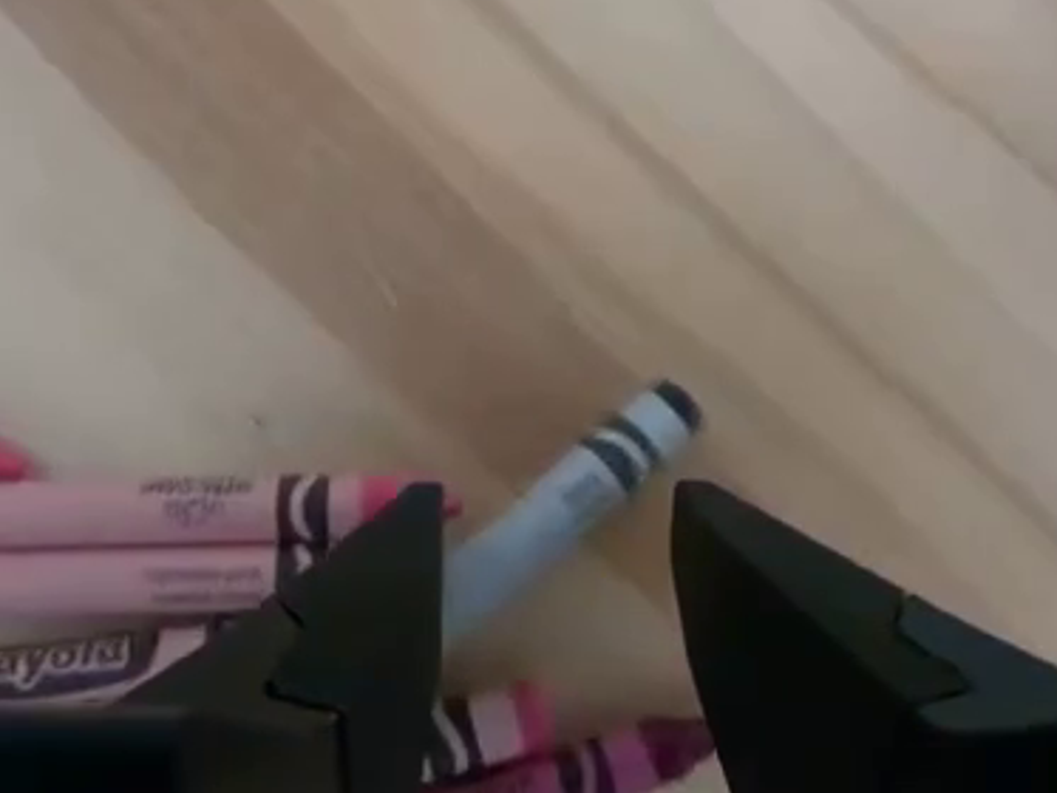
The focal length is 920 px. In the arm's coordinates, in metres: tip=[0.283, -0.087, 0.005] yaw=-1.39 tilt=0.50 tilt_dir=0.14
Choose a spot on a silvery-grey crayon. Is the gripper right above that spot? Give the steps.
Silvery-grey crayon: pixel (573, 488)
Where the gripper would land: (559, 511)
Gap right in the picture ≈ 0.002 m
Gap up in the picture ≈ 0.003 m
Picture right, in the arm's axes = (cos(yaw), sin(yaw)) = (cos(-1.39), sin(-1.39)) = (0.180, -0.984)
Picture up, in the arm's axes = (-sin(yaw), cos(yaw)) = (0.984, 0.180)
Move = gap right * picture right + gap up * picture up = 0.002 * (0.180, -0.984) + 0.003 * (0.984, 0.180) = (0.003, -0.001) m
Goal = tip + move = (0.283, -0.087) + (0.003, -0.001) = (0.286, -0.088) m
Distance to move = sqrt(0.003^2 + (-0.001)^2) = 0.003 m
Lined up (within 0.02 m)? 0.003 < 0.02, so yes
